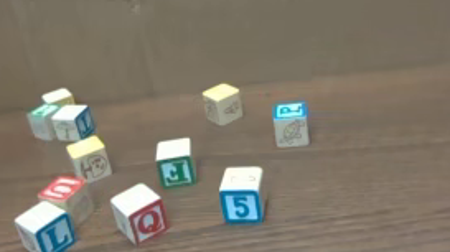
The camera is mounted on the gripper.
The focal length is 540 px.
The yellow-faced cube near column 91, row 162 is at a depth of 49.0 cm.
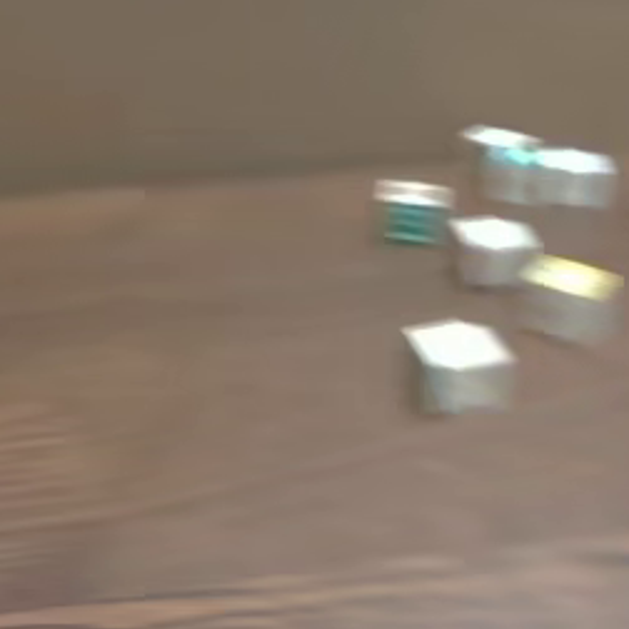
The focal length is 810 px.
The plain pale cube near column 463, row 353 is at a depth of 37.0 cm.
